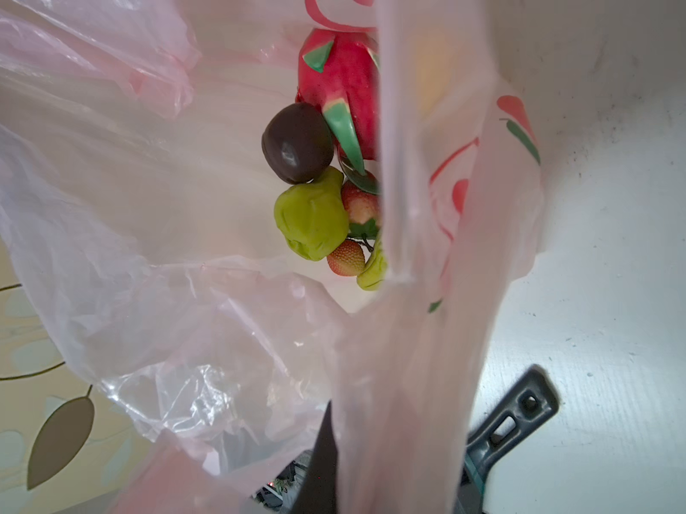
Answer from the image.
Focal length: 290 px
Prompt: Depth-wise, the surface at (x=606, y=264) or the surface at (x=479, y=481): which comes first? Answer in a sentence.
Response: It looks like the surface at (x=606, y=264) is nearer.

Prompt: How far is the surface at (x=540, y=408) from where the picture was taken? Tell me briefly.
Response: 23.6 cm from the camera.

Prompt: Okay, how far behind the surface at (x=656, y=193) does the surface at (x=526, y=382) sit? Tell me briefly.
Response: Estimated 5.7 cm.

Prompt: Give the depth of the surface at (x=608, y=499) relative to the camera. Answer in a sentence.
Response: It's 21.7 cm away.

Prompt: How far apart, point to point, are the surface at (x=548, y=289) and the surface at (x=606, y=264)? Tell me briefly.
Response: About 3.8 cm, straight-line.

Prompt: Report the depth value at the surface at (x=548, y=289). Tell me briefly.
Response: 22.7 cm.

